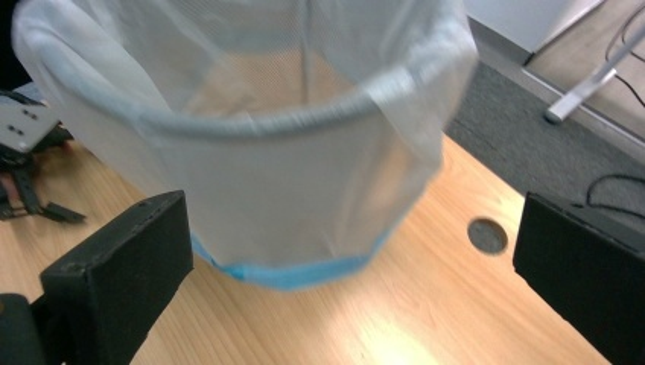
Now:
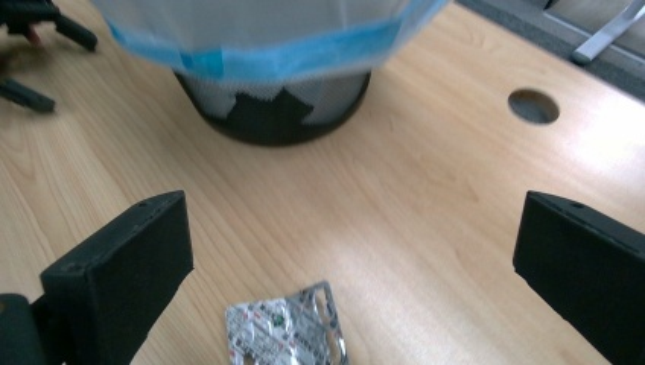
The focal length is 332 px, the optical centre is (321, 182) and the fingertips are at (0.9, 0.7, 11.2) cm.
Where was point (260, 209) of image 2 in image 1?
[260, 329]
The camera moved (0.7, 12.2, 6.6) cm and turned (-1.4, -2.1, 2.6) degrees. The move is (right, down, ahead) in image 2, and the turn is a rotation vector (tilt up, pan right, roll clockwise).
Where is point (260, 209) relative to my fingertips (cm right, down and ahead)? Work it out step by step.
Same point in image 1: (260, 329)
Lens distortion: small
With the camera's turn undone = (260, 329) rotated by (1.4, 2.1, -2.6) degrees = (279, 321)
Parallax in y = 321 - 209 = 112 px
Pixels from centre = 321 - 182 = 139 px
Depth = (focal length × move down - pixels from centre × move ahead) / parallax = (332 × 12.2 - 139 × 6.6) / 112 = (4050.4 - 917.4) / 112 = 3133 / 112 = 28.0 cm
Right of the camera = (x - centre x) × depth / focal length = (260 - 321) × 28.0 / 332 = -5.1 cm
Down from the camera = (y - centre y) × depth / focal length = (209 - 182) × 28.0 / 332 = 2.3 cm
From the fingertips = (right, down, depth) - fingertips = (-5.1, 2.3, 28.0) - (0.9, 0.7, 11.2) = (-6.0, 1.6, 16.8) cm
If I closed now, would that point be between the fingertips? no
